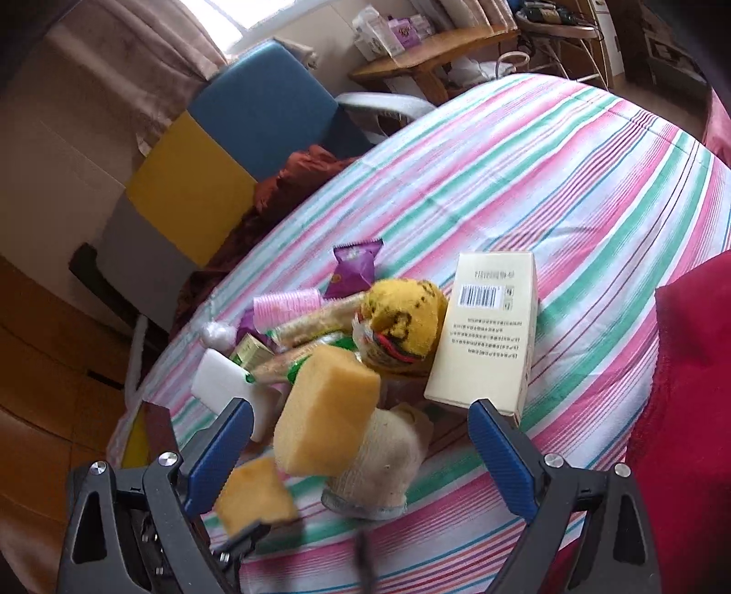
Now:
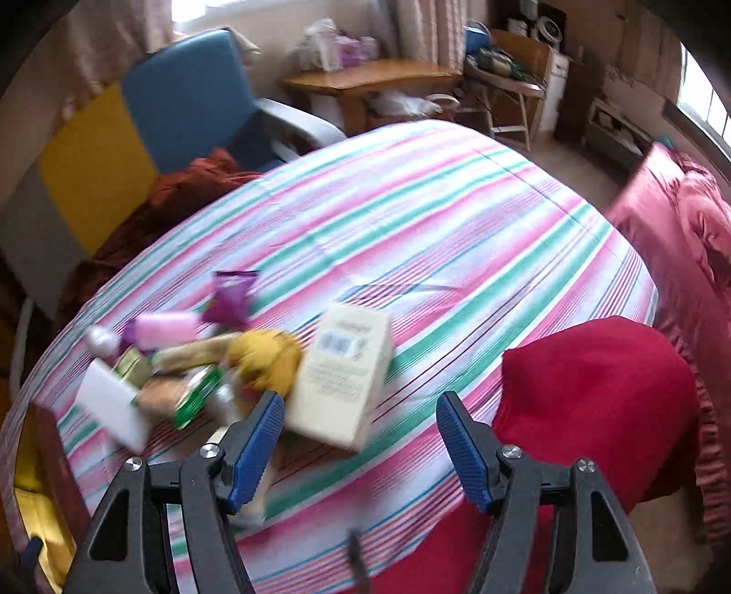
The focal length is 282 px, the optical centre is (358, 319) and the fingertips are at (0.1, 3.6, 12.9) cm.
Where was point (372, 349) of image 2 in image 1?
[523, 297]
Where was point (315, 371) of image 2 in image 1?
[460, 330]
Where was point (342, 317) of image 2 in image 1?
[481, 266]
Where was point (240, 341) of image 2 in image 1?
[372, 290]
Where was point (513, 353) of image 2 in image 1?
[665, 291]
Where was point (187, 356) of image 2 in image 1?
[311, 325]
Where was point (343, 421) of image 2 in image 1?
[501, 382]
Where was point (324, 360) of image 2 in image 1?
[469, 316]
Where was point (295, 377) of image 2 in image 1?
[440, 334]
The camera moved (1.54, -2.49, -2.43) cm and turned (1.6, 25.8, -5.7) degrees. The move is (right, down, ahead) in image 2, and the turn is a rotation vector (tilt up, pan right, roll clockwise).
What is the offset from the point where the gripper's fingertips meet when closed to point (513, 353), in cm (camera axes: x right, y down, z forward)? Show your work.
In image 1: (665, 291)
Lens distortion: too large to triangulate
Depth by eye ≈ 20.0 cm
Right of the camera ≈ 12.4 cm
Down from the camera ≈ 2.7 cm
From the fingertips = (right, down, depth) − fingertips = (12.4, 2.7, 20.0) − (0.1, 3.6, 12.9) = (12.3, -0.9, 7.1) cm
Between the fingers? no
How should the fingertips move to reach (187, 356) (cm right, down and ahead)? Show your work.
In image 1: (311, 325)
Lens distortion: too large to triangulate
Depth by eye ≈ 21.3 cm
Right of the camera ≈ -15.0 cm
Down from the camera ≈ 3.3 cm
From the fingertips = (right, down, depth) − fingertips = (-15.0, 3.3, 21.3) − (0.1, 3.6, 12.9) = (-15.1, -0.3, 8.4) cm
Between the fingers? no
